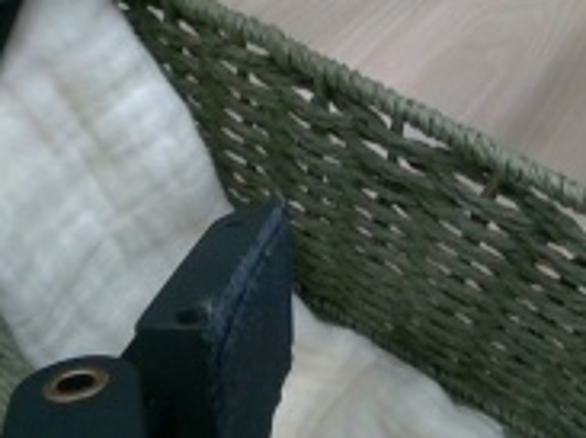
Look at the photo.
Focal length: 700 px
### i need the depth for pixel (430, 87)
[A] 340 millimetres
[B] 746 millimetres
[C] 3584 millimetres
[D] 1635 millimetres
[A] 340 millimetres

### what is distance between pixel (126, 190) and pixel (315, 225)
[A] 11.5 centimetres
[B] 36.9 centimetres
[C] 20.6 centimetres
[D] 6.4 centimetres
[D] 6.4 centimetres

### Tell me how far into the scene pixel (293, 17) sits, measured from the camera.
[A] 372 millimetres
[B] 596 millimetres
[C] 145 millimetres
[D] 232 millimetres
[A] 372 millimetres

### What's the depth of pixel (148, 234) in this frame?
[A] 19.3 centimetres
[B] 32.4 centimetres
[A] 19.3 centimetres

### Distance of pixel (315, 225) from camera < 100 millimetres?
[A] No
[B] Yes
[A] No

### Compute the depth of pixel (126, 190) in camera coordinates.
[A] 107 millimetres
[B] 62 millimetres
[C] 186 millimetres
[C] 186 millimetres

